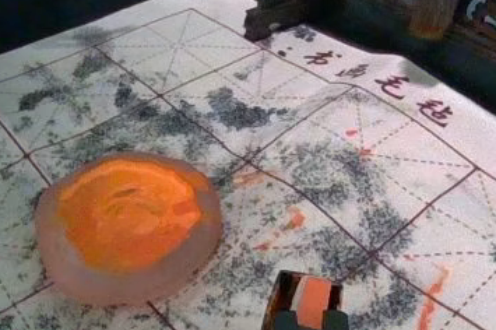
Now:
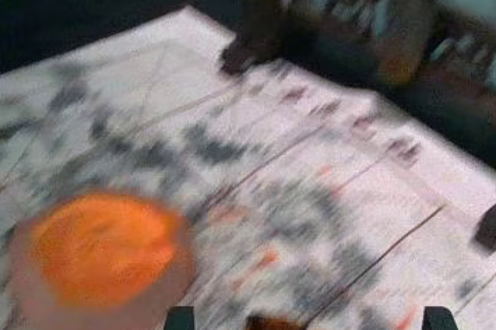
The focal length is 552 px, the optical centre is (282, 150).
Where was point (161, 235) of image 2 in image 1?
[187, 199]
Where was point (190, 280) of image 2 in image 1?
[217, 243]
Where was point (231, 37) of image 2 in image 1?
[255, 1]
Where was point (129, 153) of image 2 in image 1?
[154, 118]
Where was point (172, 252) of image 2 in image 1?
[198, 215]
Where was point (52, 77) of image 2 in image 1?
[76, 45]
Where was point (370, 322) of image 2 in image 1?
[403, 284]
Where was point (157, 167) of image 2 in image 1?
[182, 132]
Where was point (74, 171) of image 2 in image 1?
[100, 137]
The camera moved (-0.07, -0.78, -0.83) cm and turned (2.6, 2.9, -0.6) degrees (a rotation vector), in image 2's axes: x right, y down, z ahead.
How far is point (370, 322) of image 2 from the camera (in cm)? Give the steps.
Match in image 1: (403, 284)
Lens distortion: small
Without the rotation = (403, 284) rotated by (-2.6, -2.9, 0.6) degrees = (374, 311)
Parallax in y = 311 − 322 = -11 px
Pixels from centre = 311 − 150 = 161 px
Depth = (focal length × move down − pixels from centre × move ahead) ÷ parallax = (552 × (-0.78) − 161 × (-0.83)) ÷ (-11) = (-430.56 − (-133.63)) ÷ (-11) = -296.93 ÷ (-11) = 27.0 cm
